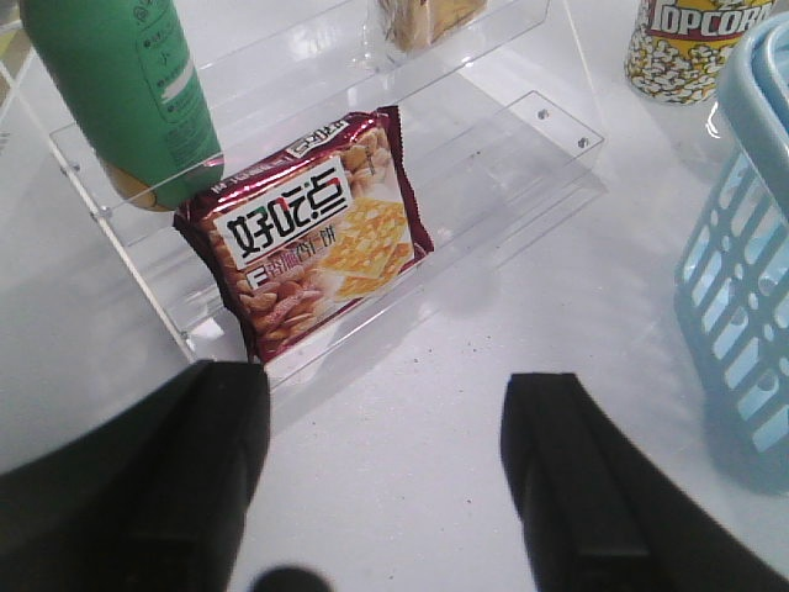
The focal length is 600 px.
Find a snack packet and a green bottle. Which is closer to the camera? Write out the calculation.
Snack packet: at (305, 233), depth ≈ 35.1 cm
Green bottle: at (116, 58), depth ≈ 26.9 cm
Compare the depths: 26.9 < 35.1
Closer: green bottle
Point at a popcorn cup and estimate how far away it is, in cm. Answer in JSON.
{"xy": [683, 40], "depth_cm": 49.2}
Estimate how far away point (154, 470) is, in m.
0.084
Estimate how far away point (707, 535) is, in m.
0.073
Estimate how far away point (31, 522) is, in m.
0.067
